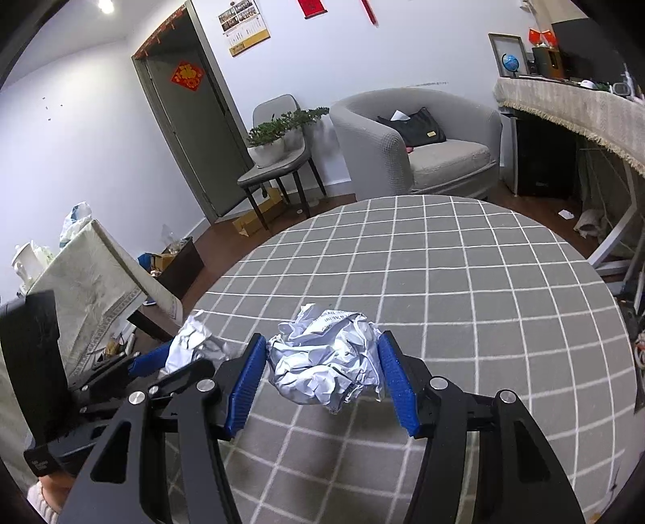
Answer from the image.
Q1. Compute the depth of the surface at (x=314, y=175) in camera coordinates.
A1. About 1.650m.

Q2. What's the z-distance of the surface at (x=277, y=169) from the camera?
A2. About 1.218m.

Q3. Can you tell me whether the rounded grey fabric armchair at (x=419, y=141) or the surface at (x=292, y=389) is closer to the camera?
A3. The surface at (x=292, y=389).

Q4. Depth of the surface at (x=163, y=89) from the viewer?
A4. About 1.482m.

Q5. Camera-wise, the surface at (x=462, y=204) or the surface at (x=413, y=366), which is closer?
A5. The surface at (x=413, y=366).

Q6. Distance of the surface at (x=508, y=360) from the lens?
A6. About 0.127m.

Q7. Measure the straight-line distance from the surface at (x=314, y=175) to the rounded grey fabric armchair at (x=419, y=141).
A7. About 0.819m.

